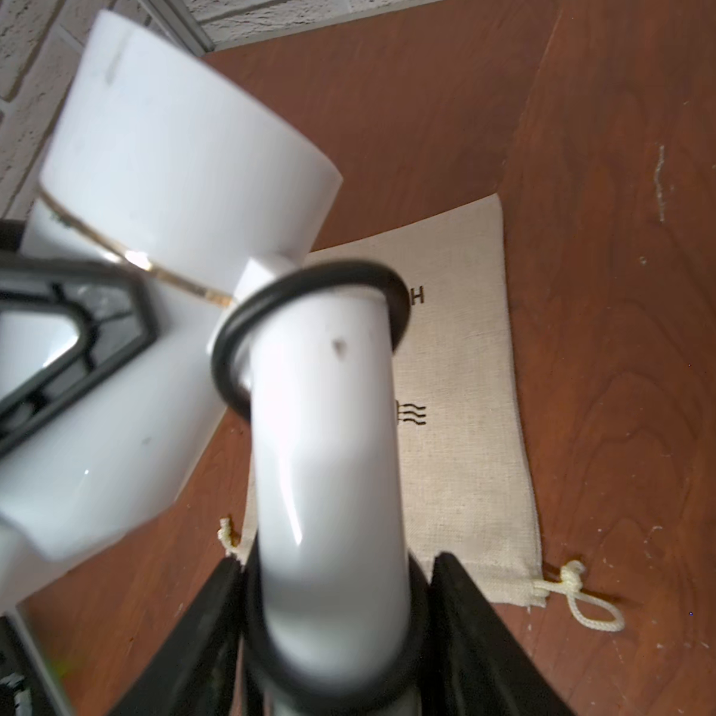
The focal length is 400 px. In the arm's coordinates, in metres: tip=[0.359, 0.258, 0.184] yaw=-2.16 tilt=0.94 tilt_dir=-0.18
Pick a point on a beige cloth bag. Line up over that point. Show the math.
Beige cloth bag: pixel (468, 493)
Spot straight below the gripper: (343, 581)
Offset right in the picture ≈ -0.005 m, after correcting for the viewing angle (in raw pixels, the point is right of the landing spot)
Offset up in the picture ≈ 0.028 m
Picture right, in the arm's axes = (cos(yaw), sin(yaw)) = (cos(-2.16), sin(-2.16)) = (-0.556, -0.831)
Picture up, in the arm's axes = (-sin(yaw), cos(yaw)) = (0.831, -0.556)
Move = offset right × picture right + offset up × picture up = -0.005 × (-0.556, -0.831) + 0.028 × (0.831, -0.556) = (0.026, -0.011) m
Target = tip + move = (0.359, 0.258) + (0.026, -0.011) = (0.385, 0.247) m
Distance to move = √(0.026² + (-0.011)²) = 0.028 m
Lined up to begin with (within 0.02 m)? 0.028 ≥ 0.02, so no
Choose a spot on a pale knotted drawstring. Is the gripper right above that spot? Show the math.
Pale knotted drawstring: pixel (567, 588)
Spot straight below the gripper: (343, 581)
Offset right in the picture ≈ 0.041 m
Offset up in the picture ≈ -0.017 m
Picture right, in the arm's axes = (cos(yaw), sin(yaw)) = (cos(-2.16), sin(-2.16)) = (-0.556, -0.831)
Picture up, in the arm's axes = (-sin(yaw), cos(yaw)) = (0.831, -0.556)
Move = offset right × picture right + offset up × picture up = 0.041 × (-0.556, -0.831) + (-0.017) × (0.831, -0.556) = (-0.037, -0.025) m
Target = tip + move = (0.359, 0.258) + (-0.037, -0.025) = (0.322, 0.233) m
Distance to move = √((-0.037)² + (-0.025)²) = 0.045 m
Lined up (within 0.02 m)? 0.045 ≥ 0.02, so no
